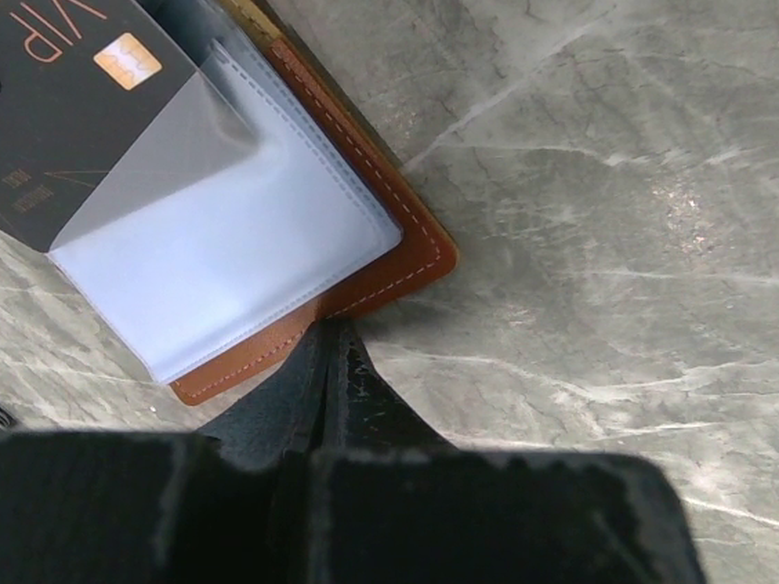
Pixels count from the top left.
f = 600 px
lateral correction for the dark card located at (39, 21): left
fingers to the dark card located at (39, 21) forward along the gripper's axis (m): 0.02
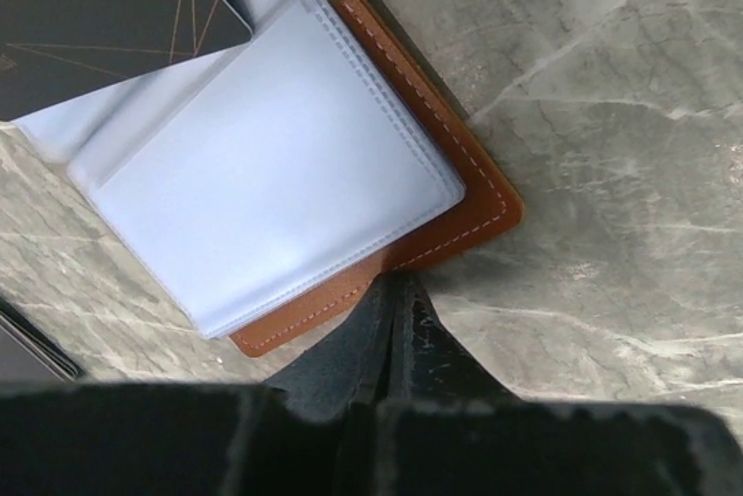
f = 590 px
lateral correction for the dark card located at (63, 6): left
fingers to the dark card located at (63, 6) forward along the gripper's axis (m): 0.02
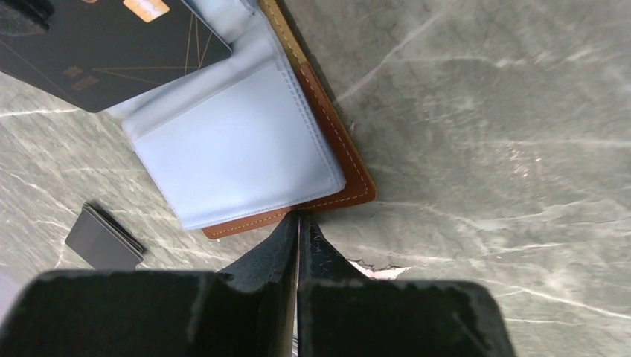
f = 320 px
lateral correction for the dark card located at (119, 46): left
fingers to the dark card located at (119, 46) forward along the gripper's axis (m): 0.02
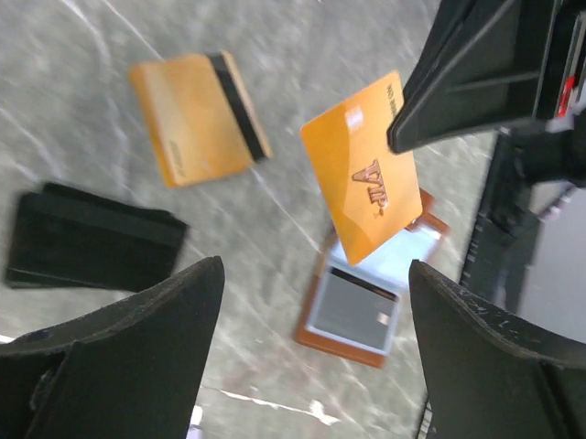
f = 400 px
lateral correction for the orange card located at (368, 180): right
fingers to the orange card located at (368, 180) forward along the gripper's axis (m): 0.05
